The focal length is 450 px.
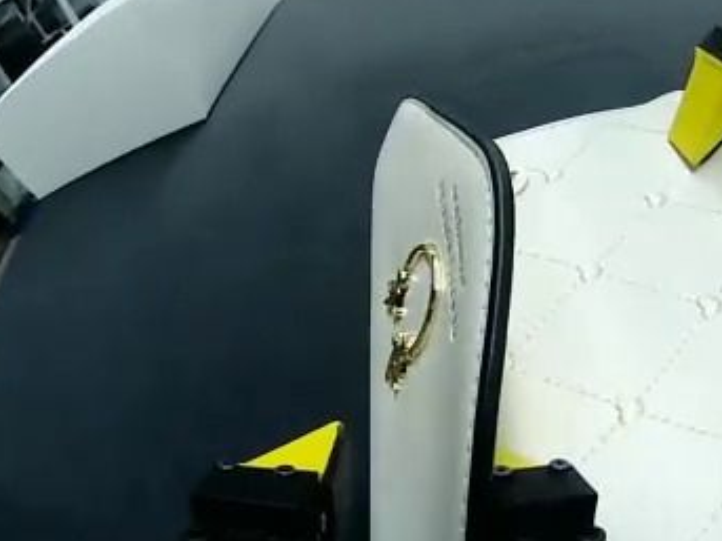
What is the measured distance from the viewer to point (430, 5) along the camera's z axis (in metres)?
0.428

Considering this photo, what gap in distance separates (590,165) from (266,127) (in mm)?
277

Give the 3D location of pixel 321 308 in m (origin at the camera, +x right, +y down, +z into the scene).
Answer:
(-0.020, 0.019, 0.224)

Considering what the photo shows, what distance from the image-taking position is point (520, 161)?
174 millimetres

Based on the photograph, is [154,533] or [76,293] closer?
[154,533]

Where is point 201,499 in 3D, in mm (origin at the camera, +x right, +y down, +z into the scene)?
(-33, 46, 77)

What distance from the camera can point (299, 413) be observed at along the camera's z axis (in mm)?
192

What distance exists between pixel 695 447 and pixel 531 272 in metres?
0.081

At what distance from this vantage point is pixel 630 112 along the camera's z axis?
0.160 m

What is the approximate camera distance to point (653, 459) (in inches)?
3.60

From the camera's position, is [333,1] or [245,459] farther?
[333,1]

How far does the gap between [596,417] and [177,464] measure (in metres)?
0.189

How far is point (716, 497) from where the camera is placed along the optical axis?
0.252 feet

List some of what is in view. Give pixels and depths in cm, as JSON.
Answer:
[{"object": "white quilted bag", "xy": [708, 384], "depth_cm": 9.5}]

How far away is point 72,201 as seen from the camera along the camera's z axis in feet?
1.438

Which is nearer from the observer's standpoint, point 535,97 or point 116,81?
point 535,97

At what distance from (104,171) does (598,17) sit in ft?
1.783

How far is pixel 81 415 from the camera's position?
0.236 meters
